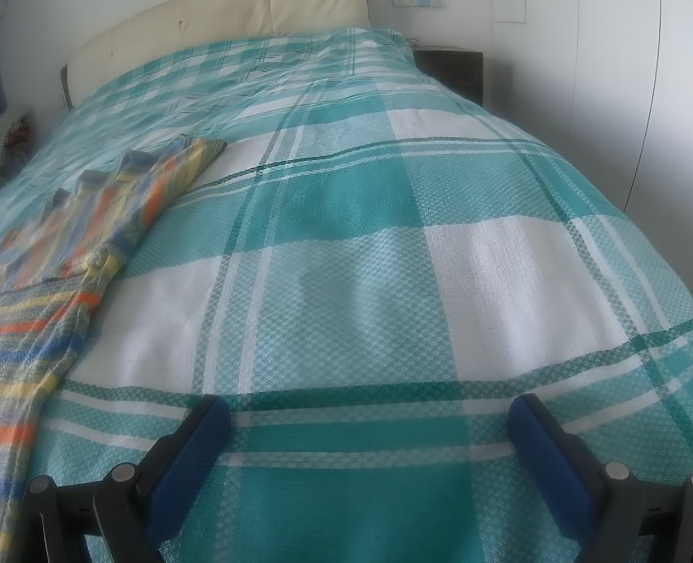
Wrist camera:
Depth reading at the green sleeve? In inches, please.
I don't see a green sleeve.
Locate the cream headboard and estimate the distance from the camera (inches).
(226, 22), 45.6 inches
Find the real distance, not the image one, between the dark nightstand at (453, 69) and the point at (207, 319). In inches, please.
59.6 inches or so.
